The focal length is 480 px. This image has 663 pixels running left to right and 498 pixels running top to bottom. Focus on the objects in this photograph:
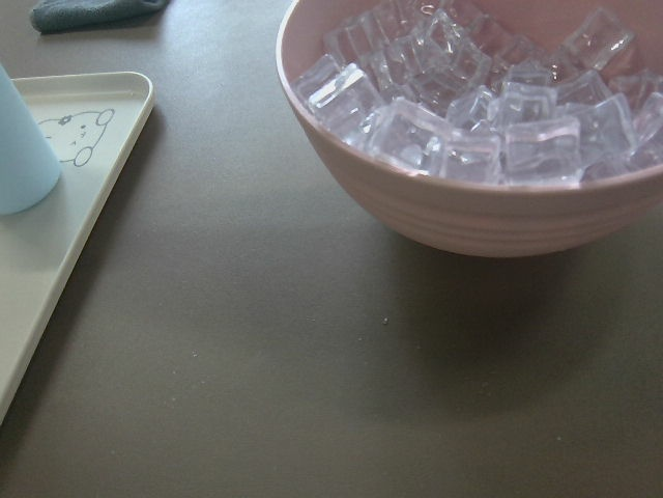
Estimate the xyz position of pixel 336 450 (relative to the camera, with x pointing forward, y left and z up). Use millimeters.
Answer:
(205, -2, -84)

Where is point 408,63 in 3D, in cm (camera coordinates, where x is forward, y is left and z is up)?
(25.3, -4.0, 9.9)

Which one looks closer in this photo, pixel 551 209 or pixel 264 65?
pixel 551 209

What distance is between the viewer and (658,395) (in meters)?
0.200

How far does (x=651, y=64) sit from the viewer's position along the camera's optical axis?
0.242 meters

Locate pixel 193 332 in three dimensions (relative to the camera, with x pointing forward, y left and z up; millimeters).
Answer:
(247, 71, -41)

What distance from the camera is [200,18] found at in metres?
0.425

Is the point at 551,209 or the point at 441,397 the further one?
the point at 441,397

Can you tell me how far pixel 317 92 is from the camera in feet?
0.626

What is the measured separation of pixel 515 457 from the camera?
0.194m

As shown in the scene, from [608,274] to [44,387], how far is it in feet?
0.934

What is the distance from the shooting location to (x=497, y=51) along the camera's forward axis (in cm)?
27.5

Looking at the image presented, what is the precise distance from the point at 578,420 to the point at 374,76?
18.5 centimetres

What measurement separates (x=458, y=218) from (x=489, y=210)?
13mm

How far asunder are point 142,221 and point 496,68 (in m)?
0.225

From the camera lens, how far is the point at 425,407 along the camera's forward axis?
210 millimetres

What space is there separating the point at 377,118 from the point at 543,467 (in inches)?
5.92

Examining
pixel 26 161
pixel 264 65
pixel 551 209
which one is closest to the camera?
pixel 551 209

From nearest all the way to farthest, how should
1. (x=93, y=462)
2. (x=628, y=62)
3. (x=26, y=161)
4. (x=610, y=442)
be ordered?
(x=610, y=442)
(x=93, y=462)
(x=628, y=62)
(x=26, y=161)

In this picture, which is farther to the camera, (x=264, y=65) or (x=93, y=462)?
(x=264, y=65)

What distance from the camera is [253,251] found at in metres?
0.272

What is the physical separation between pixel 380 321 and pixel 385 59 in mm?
135

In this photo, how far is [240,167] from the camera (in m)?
0.311
